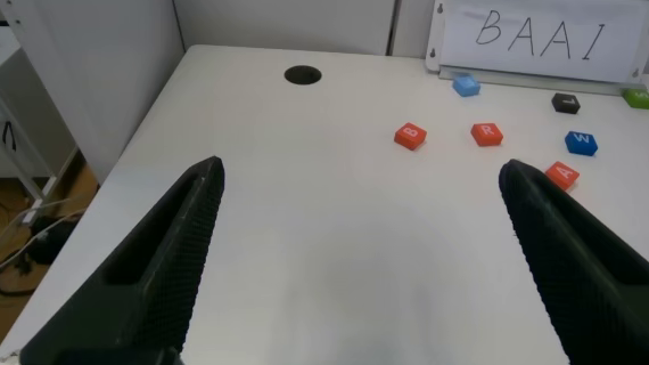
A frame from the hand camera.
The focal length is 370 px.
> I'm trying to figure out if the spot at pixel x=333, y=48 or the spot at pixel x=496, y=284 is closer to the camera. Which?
the spot at pixel x=496, y=284
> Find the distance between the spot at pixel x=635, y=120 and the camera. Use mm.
540 mm
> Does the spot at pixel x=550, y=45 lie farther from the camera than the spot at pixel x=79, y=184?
no
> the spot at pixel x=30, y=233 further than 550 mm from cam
yes
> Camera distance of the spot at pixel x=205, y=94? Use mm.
539 mm
